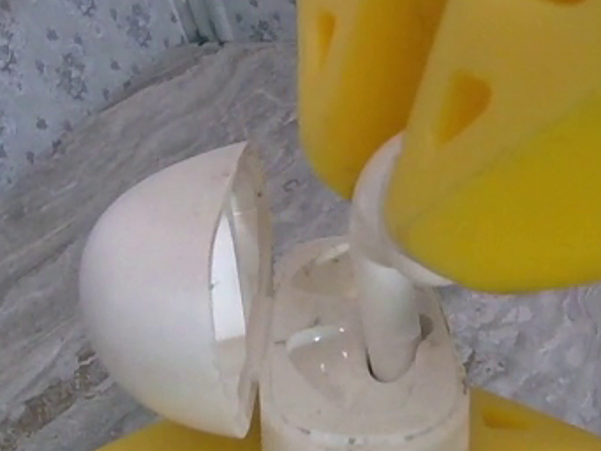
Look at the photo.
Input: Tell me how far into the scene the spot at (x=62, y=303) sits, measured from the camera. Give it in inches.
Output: 18.6
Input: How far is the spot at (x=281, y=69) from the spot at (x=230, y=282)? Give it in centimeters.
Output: 62.1
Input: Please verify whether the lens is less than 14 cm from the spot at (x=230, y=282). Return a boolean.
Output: true
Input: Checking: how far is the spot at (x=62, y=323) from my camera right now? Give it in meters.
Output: 0.456
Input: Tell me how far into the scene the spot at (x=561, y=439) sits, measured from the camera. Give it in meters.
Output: 0.067
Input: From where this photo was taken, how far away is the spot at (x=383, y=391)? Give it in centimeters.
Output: 5.9
